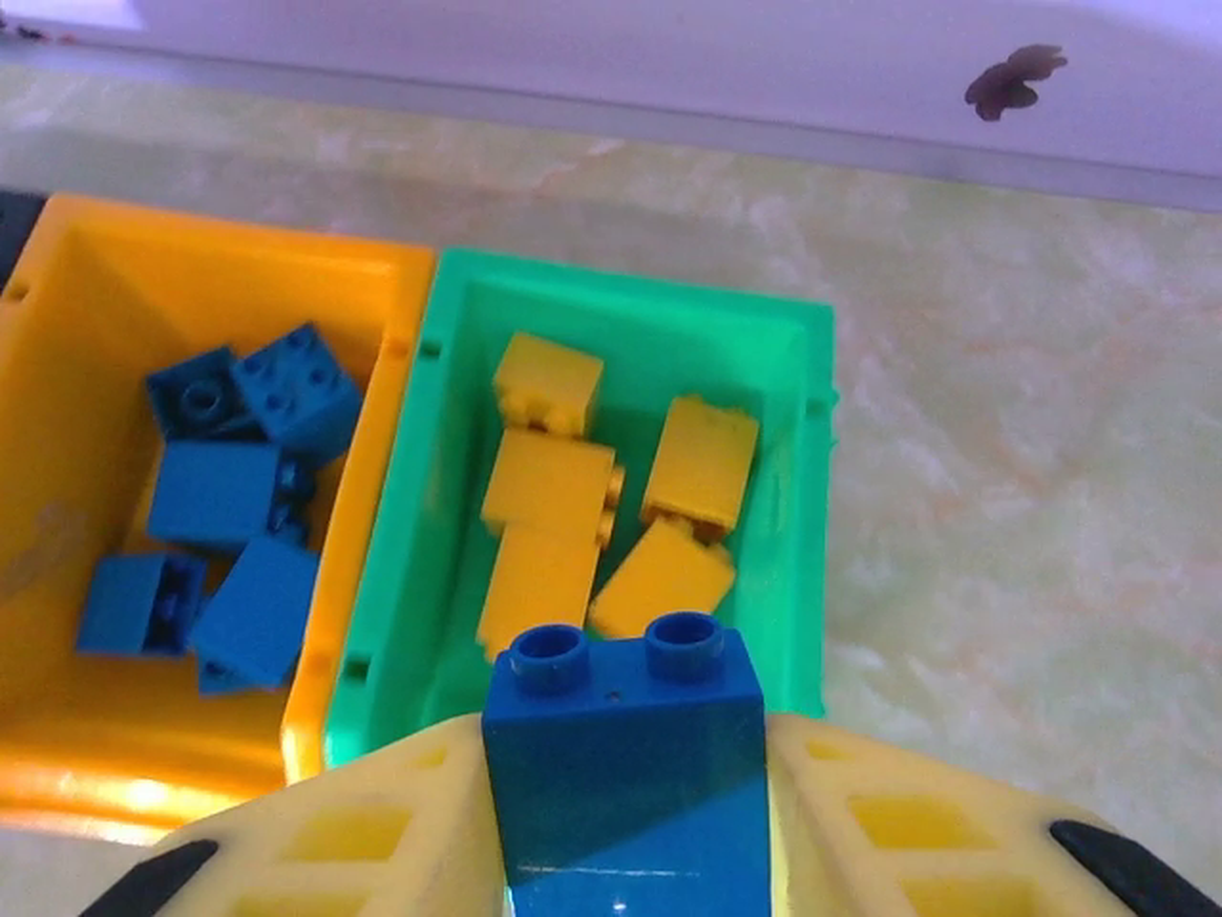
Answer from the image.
If you swept your gaze across the photo from one side edge to the other, which edge, right or left, should you start from to reach the small blue plastic brick at pixel column 302, row 400 as late as possible?

right

To move the blue lego at pixel column 222, row 495 farther from the frame's centre, would a left or right pan of the camera help?

right

For someone behind the camera facing the same way, is the small blue plastic brick at pixel column 302, row 400 on their left-hand side?

yes

